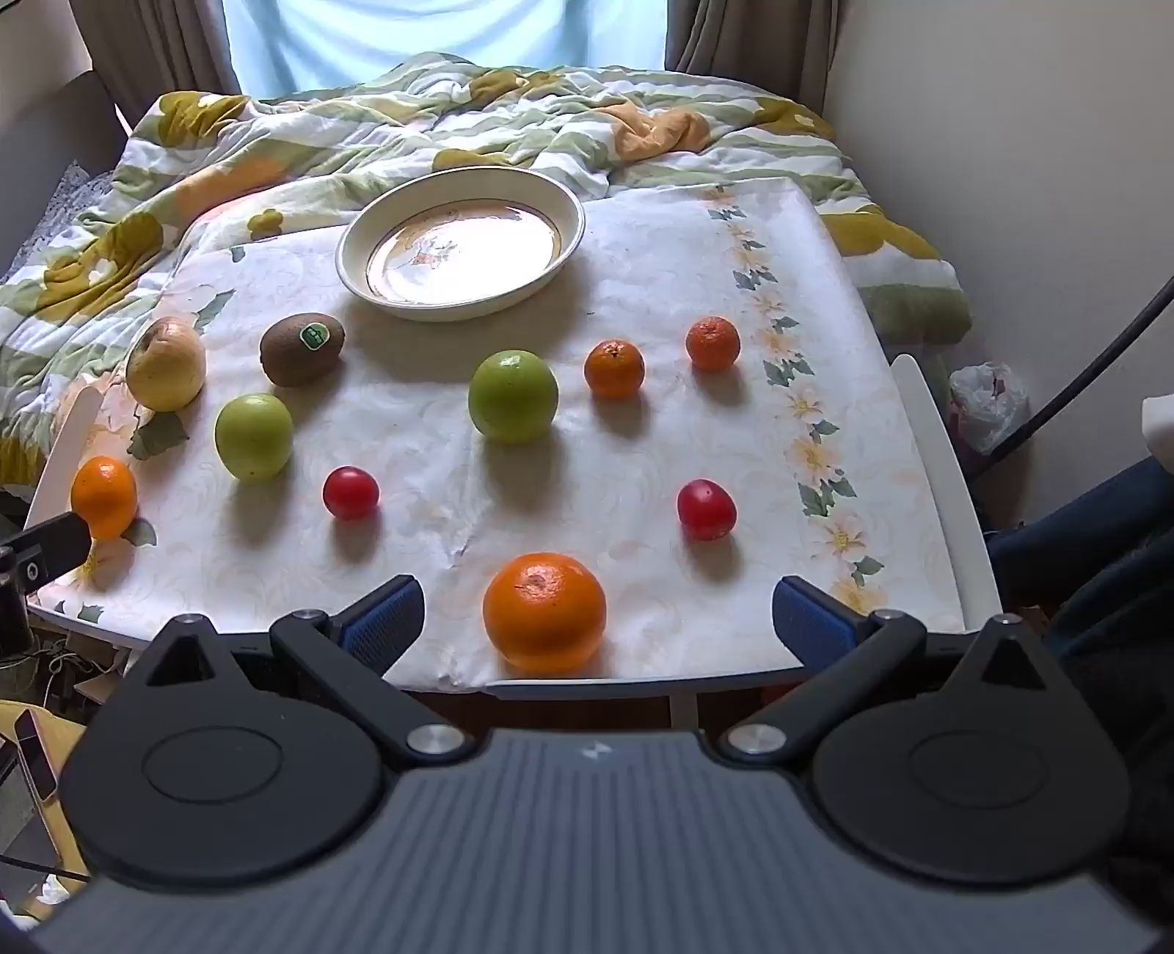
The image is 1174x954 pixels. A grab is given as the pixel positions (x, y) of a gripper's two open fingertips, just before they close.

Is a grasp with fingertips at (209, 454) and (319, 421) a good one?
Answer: Yes

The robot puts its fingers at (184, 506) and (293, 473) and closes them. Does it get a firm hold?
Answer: No

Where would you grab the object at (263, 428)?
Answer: [[206, 460], [321, 416]]

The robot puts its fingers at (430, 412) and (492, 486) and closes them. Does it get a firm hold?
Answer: No

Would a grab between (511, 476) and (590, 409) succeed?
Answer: No

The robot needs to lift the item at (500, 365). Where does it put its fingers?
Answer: [[453, 422], [576, 401]]

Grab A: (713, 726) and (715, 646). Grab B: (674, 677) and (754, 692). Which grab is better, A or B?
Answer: A

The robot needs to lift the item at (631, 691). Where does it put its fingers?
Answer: [[635, 654], [635, 728]]

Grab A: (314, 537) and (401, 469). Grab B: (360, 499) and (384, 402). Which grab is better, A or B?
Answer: A

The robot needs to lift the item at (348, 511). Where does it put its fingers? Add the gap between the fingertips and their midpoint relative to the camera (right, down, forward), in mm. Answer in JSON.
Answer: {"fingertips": [[346, 539], [363, 467]], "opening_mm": 47, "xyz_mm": [-137, 29, 294]}

